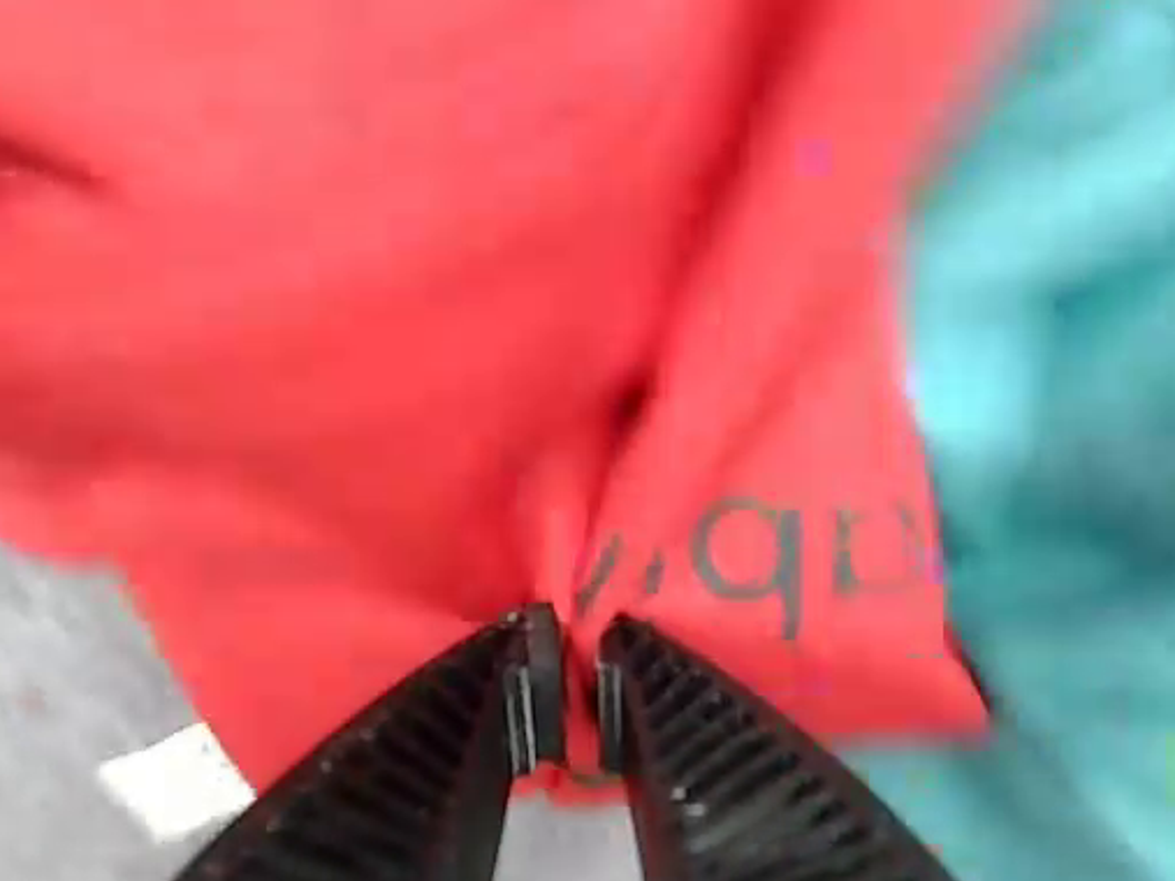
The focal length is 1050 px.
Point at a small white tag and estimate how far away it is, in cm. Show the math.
Position in the image: (179, 784)
Opposite edges: (158, 742), (195, 830)
Span in the image = √((195 - 158)² + (830 - 742)²) = 95 px
True span ≈ 1.7 cm
Distance = focal length · true span / span in the image = 1050 · 1.7 / 95 = 18.8 cm
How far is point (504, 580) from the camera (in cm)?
15.4
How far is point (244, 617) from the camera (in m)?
0.15
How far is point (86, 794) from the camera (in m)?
0.17
